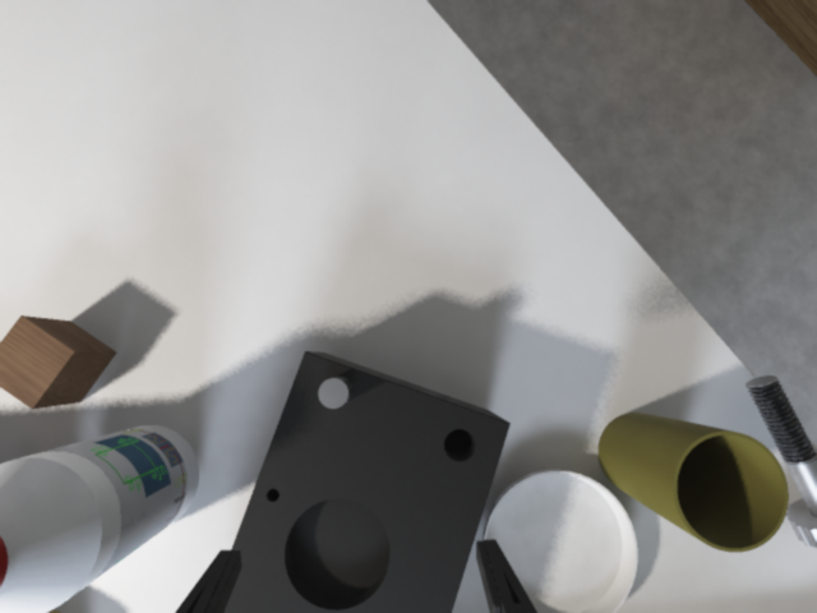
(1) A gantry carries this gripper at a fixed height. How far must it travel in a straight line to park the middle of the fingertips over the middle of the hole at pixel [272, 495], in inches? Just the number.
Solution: 2
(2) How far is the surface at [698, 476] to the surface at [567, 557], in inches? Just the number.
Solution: 3
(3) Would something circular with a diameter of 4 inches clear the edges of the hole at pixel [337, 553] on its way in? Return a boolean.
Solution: false
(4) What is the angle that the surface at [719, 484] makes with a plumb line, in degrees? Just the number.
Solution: 1
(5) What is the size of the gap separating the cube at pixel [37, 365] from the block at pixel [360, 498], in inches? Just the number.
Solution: 5
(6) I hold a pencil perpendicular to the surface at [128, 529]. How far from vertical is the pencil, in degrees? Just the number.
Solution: 90
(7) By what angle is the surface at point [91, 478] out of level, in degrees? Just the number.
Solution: 89
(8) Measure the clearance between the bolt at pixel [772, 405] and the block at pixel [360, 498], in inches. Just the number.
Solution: 6
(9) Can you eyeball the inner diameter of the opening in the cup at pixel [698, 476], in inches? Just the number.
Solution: 2
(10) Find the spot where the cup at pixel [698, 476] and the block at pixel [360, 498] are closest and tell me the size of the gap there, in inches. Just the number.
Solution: 3
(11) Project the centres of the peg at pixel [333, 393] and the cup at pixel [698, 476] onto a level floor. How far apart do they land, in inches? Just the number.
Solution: 7
